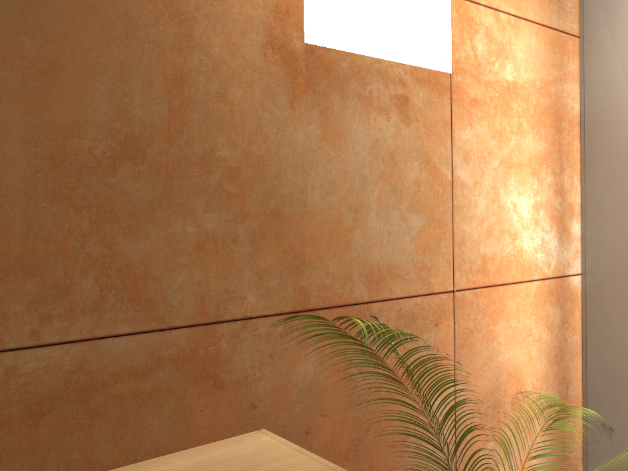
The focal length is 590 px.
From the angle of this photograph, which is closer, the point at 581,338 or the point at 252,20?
the point at 252,20

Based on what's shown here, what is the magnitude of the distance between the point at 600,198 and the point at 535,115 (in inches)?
17.9

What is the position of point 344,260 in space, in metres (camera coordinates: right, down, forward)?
(0.09, 0.07, 1.66)

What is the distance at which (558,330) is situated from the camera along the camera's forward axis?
2331mm

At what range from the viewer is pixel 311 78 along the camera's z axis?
158 centimetres

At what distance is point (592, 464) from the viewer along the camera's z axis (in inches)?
95.2

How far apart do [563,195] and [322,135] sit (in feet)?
4.01

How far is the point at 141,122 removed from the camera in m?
1.30

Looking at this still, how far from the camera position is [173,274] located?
1.35 m

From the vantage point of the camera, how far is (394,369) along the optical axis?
1.78m

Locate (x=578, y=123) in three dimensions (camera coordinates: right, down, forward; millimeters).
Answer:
(1082, -457, 2411)

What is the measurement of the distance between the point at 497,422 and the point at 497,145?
3.21 ft

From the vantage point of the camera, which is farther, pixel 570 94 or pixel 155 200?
pixel 570 94

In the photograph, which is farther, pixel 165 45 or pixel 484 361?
pixel 484 361

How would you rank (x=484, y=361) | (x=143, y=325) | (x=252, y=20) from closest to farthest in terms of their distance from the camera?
1. (x=143, y=325)
2. (x=252, y=20)
3. (x=484, y=361)

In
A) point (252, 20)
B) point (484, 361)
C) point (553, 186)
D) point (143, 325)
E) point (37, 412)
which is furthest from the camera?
point (553, 186)

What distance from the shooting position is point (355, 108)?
5.50ft

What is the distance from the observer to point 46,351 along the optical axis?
1183 mm

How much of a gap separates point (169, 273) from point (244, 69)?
1.75ft

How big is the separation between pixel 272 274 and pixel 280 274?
22mm

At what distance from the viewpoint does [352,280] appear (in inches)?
66.0

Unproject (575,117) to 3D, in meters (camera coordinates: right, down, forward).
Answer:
(1.07, -0.48, 2.40)

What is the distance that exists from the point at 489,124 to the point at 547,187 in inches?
16.6
